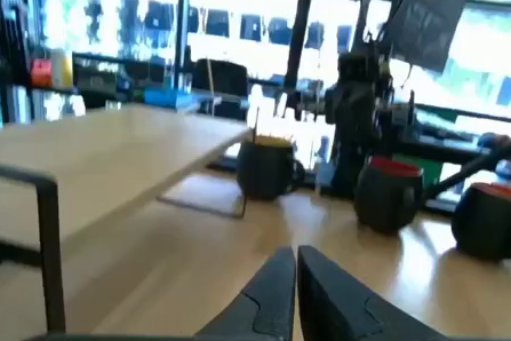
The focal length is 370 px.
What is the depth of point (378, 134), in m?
0.692
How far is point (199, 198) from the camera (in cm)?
62.8
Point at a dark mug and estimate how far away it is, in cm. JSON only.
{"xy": [495, 223], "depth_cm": 52.9}
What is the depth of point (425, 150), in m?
1.102
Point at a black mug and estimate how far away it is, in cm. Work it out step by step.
Location: (271, 173)
Edges: (236, 180), (293, 155)
Span in the image = √((293 - 236)² + (180 - 155)²) = 62 px
Physical span ≈ 10.9 cm
Depth = focal length × physical span / span in the image = 370 × 10.9 / 62 = 65.0 cm
